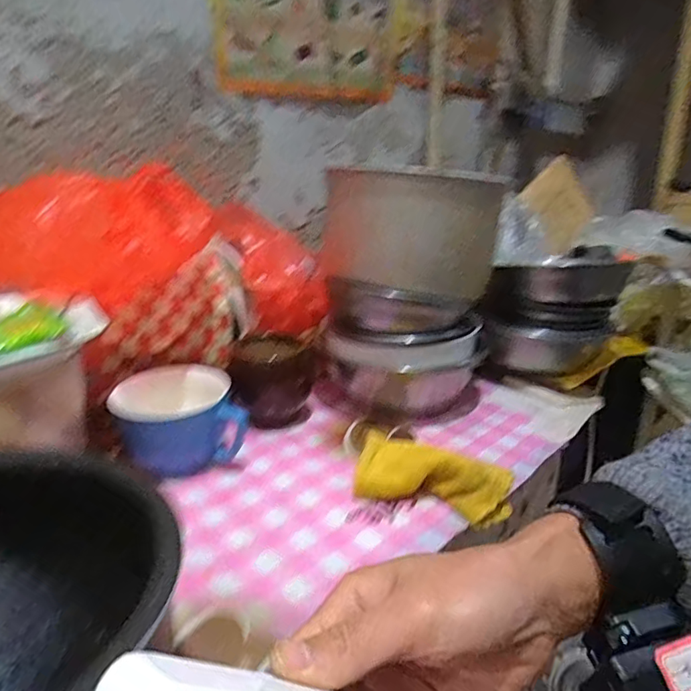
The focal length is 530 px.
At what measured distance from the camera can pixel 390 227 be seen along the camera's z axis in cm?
55.3

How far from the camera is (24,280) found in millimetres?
512

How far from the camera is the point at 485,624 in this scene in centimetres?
20.1

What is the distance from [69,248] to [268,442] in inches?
11.37

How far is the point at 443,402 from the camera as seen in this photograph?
2.209ft

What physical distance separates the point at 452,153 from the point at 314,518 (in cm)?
120.1

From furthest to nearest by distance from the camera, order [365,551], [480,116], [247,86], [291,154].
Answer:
[480,116]
[291,154]
[247,86]
[365,551]

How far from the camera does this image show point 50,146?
73.6cm

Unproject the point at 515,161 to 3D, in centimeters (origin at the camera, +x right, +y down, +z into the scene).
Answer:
(51.7, -55.8, 160.1)

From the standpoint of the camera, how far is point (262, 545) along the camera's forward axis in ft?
1.474

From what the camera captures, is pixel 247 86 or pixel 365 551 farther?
pixel 247 86

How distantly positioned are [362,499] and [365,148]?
878mm

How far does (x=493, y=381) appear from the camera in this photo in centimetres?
75.2

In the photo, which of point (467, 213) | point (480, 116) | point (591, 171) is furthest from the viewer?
point (591, 171)

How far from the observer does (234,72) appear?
90.6cm

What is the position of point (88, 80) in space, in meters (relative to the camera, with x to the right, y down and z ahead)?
(-0.364, -0.376, 0.747)

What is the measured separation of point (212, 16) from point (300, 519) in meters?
0.812

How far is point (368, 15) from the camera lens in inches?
43.25

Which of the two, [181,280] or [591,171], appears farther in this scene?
[591,171]

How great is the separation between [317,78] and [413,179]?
616mm

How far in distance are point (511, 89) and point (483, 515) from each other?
4.436ft

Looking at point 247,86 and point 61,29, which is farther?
point 247,86

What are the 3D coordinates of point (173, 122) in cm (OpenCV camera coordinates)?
(-27.5, -35.8, 84.5)
